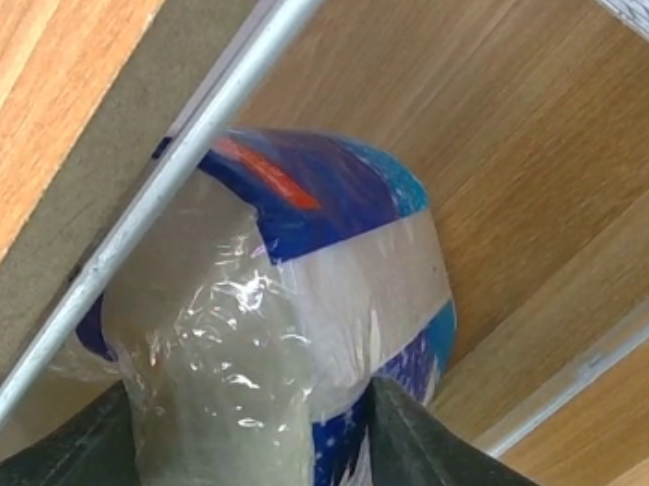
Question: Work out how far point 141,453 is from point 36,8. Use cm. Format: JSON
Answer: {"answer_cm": 7.6}

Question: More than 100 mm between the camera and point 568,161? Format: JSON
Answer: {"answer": true}

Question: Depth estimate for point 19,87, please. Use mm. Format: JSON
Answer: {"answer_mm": 84}

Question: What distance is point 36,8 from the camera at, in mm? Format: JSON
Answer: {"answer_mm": 85}

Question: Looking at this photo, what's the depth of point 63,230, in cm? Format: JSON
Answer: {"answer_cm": 7.8}

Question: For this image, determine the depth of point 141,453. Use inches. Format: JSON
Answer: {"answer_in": 4.9}

